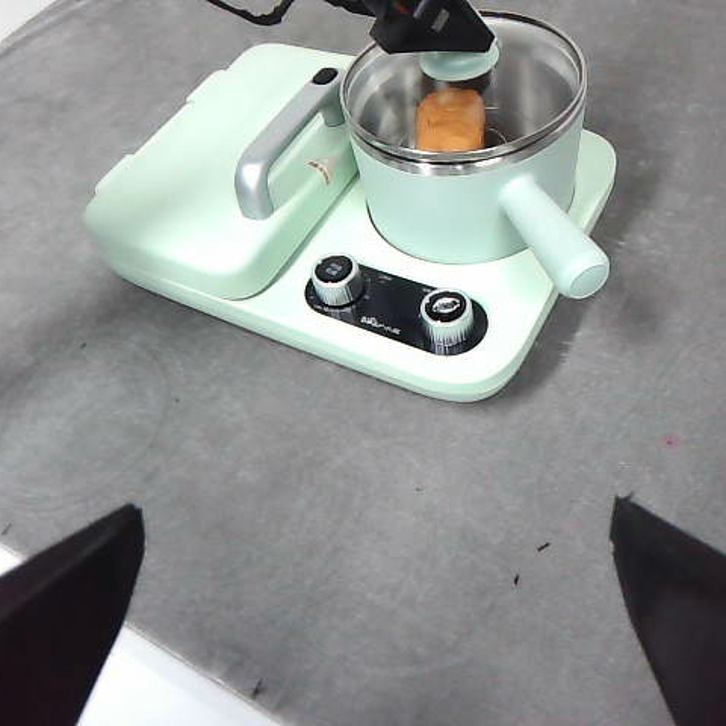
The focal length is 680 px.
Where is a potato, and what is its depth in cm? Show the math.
Location: (451, 120)
Edges: (416, 117), (484, 117)
Size in pixels = 484 - 416 = 68 px
Actual size ~ 4.4 cm
Depth = focal length * actual size / size in pixels = 680 * 4.4 / 68 = 44.0 cm
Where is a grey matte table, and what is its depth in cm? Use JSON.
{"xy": [336, 501], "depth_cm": 44.5}
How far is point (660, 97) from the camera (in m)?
0.620
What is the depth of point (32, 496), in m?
0.485
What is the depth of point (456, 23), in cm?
41.0
